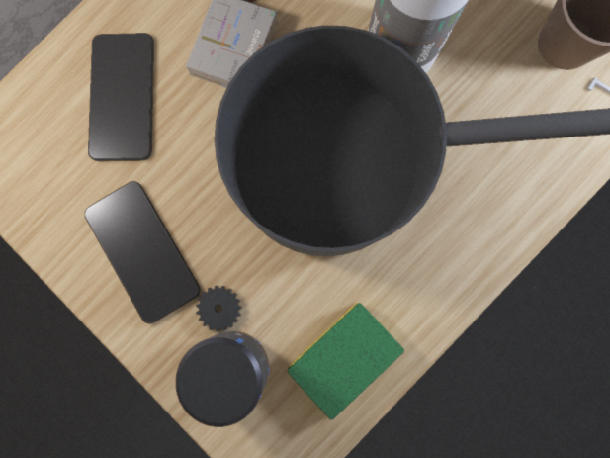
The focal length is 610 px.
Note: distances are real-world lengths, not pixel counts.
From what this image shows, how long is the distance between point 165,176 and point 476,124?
316 mm

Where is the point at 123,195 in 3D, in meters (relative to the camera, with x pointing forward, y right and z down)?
(0.628, -0.191, -0.035)

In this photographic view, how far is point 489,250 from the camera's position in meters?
0.63

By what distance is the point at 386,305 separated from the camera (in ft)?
2.05

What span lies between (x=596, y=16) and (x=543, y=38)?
5.8 cm

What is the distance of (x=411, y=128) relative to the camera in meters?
0.63

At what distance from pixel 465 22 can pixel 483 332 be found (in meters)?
0.77

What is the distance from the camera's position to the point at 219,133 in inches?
21.08

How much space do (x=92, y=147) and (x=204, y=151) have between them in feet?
0.39

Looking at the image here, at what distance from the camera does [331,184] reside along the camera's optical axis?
2.078ft

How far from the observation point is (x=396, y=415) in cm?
125.1

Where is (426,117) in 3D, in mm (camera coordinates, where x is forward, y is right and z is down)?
(569, 112, -103)

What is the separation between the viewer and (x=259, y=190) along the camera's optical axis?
0.63 m

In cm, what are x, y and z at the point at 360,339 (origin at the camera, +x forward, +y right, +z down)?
(59.6, 5.3, 10.7)

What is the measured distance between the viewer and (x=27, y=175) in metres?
0.64

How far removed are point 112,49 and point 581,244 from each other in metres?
1.03

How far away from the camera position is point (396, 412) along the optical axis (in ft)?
4.11

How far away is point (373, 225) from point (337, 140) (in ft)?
0.31
